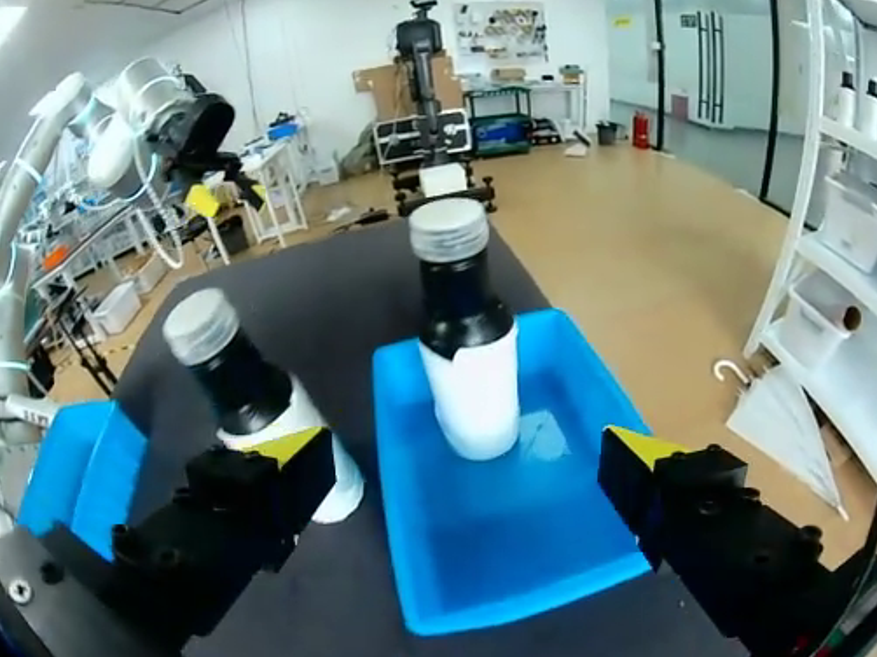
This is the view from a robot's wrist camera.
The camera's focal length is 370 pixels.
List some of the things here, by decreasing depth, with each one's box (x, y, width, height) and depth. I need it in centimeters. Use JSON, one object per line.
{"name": "black trash can", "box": [596, 121, 26, 26], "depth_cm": 373.6}
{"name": "red fire extinguisher", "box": [632, 110, 18, 40], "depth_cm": 357.8}
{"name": "white pegboard", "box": [454, 2, 95, 61], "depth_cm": 346.0}
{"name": "cardboard box", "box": [353, 54, 110, 67], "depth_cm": 330.1}
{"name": "black trash can", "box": [218, 215, 32, 40], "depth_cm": 230.2}
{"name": "blue plastic tray", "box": [374, 309, 276, 327], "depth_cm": 23.2}
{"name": "black and white bottle", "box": [409, 197, 110, 264], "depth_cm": 20.8}
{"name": "black and white bottle", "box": [162, 288, 203, 236], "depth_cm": 17.0}

